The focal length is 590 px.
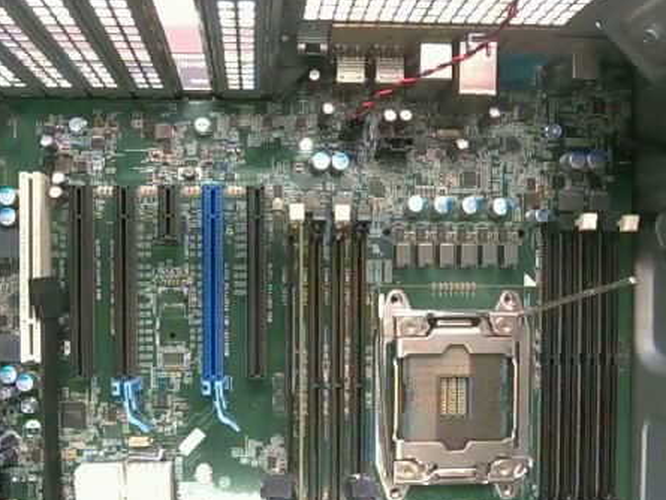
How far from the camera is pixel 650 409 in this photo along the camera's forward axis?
290mm

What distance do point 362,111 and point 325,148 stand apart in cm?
2.9

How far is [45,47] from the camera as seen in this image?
8.65 inches

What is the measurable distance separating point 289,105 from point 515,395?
177 mm

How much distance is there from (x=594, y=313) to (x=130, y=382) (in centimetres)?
22.6

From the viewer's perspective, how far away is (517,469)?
0.288 metres

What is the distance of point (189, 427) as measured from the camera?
0.890ft

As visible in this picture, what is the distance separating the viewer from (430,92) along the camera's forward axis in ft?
0.946

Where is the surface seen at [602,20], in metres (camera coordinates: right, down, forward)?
(0.109, -0.093, 0.257)

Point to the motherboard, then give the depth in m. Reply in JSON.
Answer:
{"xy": [181, 234], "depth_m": 0.277}

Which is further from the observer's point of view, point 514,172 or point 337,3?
point 514,172

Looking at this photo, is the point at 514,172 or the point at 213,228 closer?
the point at 213,228

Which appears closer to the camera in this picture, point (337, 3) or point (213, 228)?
point (337, 3)

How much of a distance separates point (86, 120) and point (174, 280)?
0.086 metres

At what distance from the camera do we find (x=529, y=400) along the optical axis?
0.961 feet

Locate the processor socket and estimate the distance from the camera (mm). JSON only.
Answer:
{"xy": [452, 391], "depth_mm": 287}

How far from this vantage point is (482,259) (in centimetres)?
28.9

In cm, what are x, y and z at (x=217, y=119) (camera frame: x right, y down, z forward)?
(-5.5, -6.2, 28.4)

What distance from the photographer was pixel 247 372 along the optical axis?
10.87 inches
